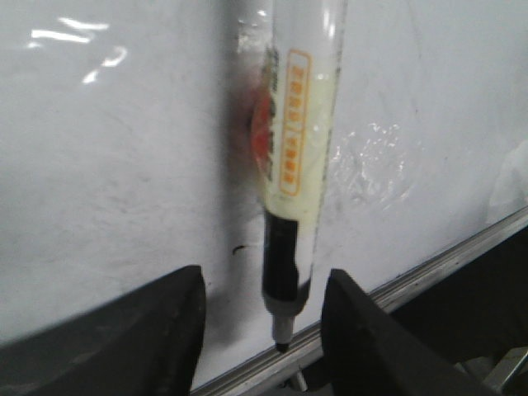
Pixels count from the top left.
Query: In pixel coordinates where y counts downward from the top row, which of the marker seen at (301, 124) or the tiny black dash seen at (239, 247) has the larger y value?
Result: The tiny black dash.
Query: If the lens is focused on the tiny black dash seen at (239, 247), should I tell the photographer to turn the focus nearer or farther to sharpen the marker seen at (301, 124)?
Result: Nearer.
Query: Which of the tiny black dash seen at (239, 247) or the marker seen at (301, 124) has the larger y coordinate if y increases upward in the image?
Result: The marker.
